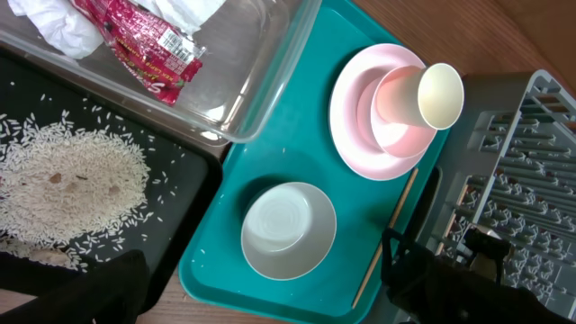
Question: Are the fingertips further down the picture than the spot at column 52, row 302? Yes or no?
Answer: No

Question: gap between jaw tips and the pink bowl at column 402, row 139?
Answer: 14.1 inches

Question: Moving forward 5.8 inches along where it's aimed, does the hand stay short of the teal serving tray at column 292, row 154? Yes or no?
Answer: Yes

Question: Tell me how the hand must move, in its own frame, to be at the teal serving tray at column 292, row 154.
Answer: 0.2 inches to the right / 3.3 inches down / 10.8 inches forward

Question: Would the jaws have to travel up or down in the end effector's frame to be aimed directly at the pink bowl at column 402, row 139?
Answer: Down

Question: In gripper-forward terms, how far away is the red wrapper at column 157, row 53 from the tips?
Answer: 8.1 inches

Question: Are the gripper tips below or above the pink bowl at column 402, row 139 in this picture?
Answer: Below

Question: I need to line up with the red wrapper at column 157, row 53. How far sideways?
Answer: 4.6 inches to the left

